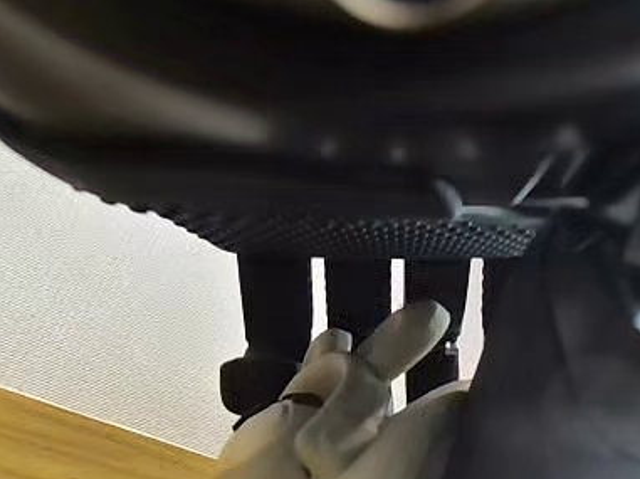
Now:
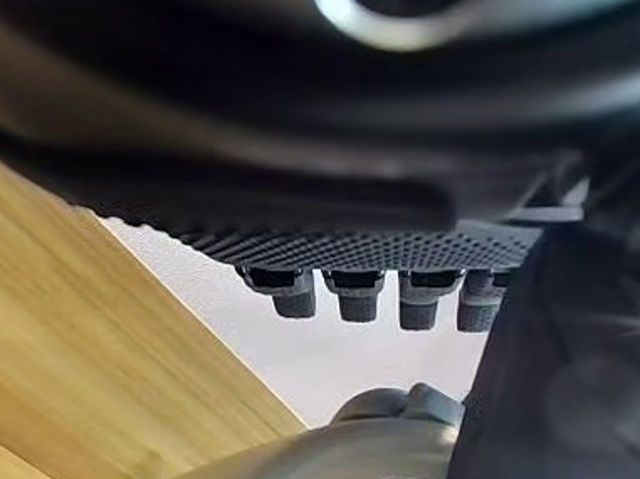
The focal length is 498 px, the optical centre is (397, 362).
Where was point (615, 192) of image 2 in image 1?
on the gripper
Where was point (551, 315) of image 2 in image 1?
on the gripper
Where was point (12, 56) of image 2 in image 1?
on the gripper
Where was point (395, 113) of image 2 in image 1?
moved
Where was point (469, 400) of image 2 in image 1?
on the gripper
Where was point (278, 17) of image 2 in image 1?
on the gripper
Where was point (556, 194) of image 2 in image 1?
on the gripper
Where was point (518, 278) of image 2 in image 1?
on the gripper
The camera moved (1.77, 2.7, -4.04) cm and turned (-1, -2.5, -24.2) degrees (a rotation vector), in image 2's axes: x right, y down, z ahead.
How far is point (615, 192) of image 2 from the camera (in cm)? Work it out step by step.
In image 1: it moves with the camera, so can't triangulate
Depth: about 5.3 cm
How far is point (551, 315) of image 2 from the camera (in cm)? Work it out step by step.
In image 1: it moves with the camera, so can't triangulate
Depth: about 5.7 cm
